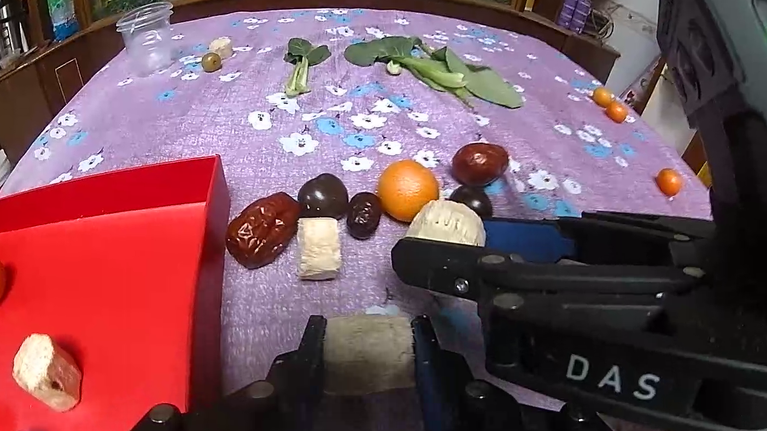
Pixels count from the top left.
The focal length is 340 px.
**Question:** Estimate the distance from the camera to the dark date at pixel 260,233. Answer in a sentence.
**Answer:** The dark date at pixel 260,233 lies at roughly 154 mm from the camera.

**Question:** Estimate the distance from the camera to the red tray. Answer in a sentence.
**Answer:** The red tray lies at roughly 151 mm from the camera.

**Question:** Test: the dark date at pixel 260,233 width greater than 10 mm? Reply YES or NO.
**Answer:** YES

**Question:** distance between the red tray at pixel 114,260 and the dark date at pixel 260,233? Answer in a sentence.
**Answer:** The red tray at pixel 114,260 and the dark date at pixel 260,233 sit about 95 mm from each other.

